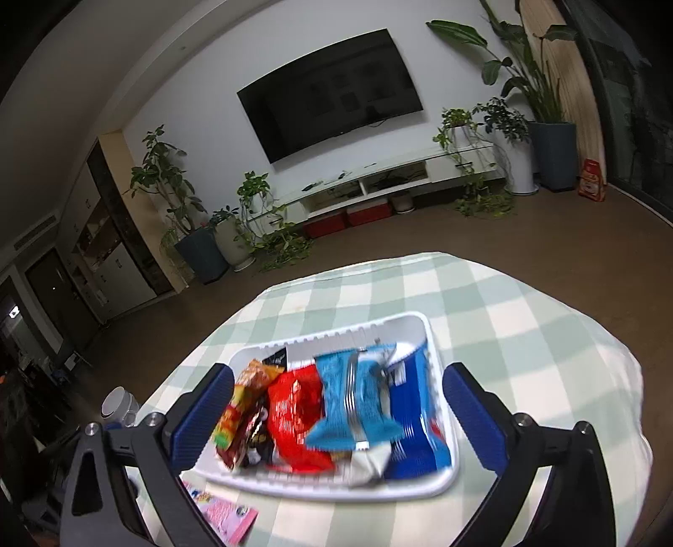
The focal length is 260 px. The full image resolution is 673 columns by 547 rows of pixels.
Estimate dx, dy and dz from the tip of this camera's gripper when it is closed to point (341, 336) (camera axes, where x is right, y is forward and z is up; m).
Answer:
(0.005, 0.182, -0.018)

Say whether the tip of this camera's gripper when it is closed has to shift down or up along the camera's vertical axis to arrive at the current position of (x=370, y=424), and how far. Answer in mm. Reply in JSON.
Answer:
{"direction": "down", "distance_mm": 58}

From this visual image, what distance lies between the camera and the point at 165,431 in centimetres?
5.8

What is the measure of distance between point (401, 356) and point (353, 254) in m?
1.436

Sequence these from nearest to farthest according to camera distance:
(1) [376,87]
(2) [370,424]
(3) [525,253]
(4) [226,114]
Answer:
1. (2) [370,424]
2. (3) [525,253]
3. (1) [376,87]
4. (4) [226,114]

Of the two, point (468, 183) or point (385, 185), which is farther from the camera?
point (385, 185)

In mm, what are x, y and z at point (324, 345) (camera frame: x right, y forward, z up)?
(-15, 320, -68)

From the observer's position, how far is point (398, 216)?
191.6 cm

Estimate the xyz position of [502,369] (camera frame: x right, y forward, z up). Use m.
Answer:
(0.162, 0.207, -0.076)

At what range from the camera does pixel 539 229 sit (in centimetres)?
110.3

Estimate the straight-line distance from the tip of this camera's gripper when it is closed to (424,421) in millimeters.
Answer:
96

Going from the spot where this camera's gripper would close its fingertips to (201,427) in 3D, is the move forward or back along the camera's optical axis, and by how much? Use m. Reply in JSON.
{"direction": "back", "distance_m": 0.056}

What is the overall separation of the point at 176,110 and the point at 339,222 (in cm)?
209.6

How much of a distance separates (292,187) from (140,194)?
194.5cm

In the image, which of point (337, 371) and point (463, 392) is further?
point (337, 371)

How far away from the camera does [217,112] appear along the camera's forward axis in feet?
5.732

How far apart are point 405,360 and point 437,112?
206.7 centimetres

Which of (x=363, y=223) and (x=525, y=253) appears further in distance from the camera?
(x=363, y=223)

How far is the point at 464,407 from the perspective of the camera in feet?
0.268

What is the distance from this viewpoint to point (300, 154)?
194.4cm

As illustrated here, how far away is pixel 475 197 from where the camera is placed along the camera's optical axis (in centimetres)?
153.0

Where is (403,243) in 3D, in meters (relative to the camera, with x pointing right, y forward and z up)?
(0.409, 1.544, 0.298)

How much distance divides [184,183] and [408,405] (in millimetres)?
2786

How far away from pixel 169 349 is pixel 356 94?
245.4 centimetres

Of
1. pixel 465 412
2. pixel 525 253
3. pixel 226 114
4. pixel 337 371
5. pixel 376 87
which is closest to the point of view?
pixel 465 412

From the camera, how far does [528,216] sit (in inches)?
48.75

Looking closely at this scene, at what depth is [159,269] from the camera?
2.609 m
